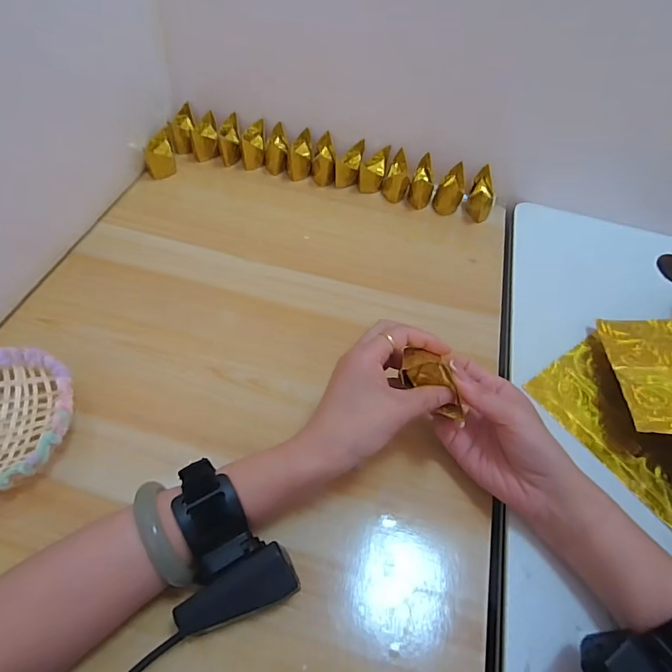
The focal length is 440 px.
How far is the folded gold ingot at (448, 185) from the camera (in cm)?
54.8
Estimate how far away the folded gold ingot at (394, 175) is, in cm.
55.7
